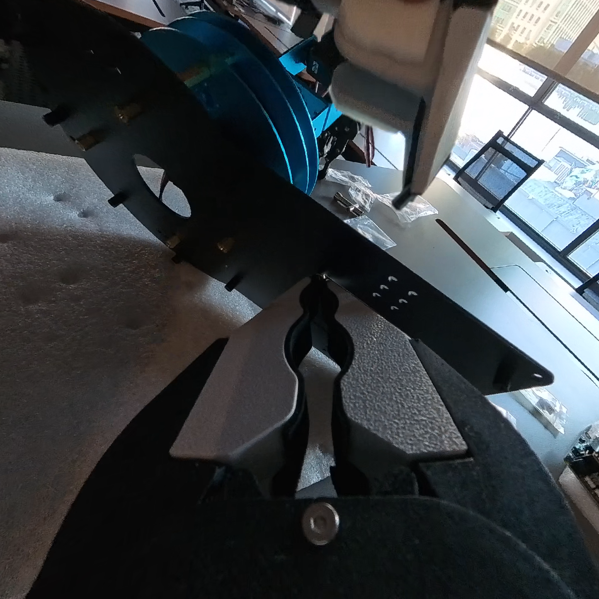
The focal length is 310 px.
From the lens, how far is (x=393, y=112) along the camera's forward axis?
153 millimetres

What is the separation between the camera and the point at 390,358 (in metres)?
0.086

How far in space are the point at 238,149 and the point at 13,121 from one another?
309 millimetres

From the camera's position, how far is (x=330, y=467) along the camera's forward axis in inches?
7.17

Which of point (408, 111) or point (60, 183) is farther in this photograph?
point (60, 183)

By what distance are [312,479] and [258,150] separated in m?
0.188

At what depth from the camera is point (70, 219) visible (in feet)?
0.808

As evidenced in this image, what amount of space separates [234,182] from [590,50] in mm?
3992

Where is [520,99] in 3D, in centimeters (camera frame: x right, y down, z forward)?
(220.6, -198.5, 295.2)

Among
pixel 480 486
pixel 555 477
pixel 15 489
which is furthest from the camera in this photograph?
pixel 555 477

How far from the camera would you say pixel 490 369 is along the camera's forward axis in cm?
12.1

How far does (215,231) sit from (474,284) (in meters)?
0.353

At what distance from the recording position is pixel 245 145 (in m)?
0.179

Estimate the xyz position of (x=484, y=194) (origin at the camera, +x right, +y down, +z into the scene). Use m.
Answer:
(1.414, -0.794, 2.263)

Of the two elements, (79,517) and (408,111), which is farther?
(408,111)

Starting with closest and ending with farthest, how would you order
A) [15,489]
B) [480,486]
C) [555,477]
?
[480,486]
[15,489]
[555,477]

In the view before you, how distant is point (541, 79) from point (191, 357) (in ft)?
13.427

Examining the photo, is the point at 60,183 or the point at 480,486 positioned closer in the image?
the point at 480,486

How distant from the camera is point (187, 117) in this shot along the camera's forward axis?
127mm

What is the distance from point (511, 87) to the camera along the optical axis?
301.4 cm

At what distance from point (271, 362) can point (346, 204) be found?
1.193ft

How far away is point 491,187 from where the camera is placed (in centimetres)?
226.2

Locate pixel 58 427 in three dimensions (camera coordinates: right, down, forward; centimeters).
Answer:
(-11.3, 6.1, 15.8)
